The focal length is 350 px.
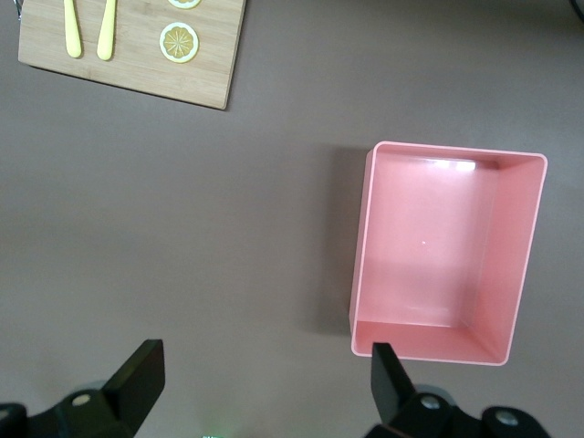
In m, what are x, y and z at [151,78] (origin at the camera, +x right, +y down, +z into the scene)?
(-0.226, -0.227, 0.558)

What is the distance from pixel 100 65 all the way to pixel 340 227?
46.9 centimetres

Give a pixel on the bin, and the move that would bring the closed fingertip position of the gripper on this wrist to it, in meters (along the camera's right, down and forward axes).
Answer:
(362, 247), offset (0.110, -0.020, 0.347)

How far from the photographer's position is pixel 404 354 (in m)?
0.536

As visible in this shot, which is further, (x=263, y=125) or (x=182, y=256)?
(x=182, y=256)

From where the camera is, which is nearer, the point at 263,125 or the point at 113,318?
the point at 263,125

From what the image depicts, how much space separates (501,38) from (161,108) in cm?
55.3

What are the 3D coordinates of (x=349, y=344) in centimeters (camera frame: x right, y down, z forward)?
(10.0, 22.6, 64.1)

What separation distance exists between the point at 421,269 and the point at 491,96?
12.01 inches

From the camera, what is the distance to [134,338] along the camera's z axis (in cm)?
64.9

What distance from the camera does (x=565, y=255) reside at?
0.604m

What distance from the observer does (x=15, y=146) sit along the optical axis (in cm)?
59.3

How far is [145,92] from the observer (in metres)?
0.569

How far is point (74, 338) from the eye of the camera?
2.137 feet

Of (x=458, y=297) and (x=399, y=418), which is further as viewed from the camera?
(x=458, y=297)

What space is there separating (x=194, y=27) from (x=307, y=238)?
0.378 m

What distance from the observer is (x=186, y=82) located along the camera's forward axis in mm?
557

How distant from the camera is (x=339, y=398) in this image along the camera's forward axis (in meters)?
0.661

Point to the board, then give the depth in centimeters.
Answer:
(211, 55), 54.7 centimeters
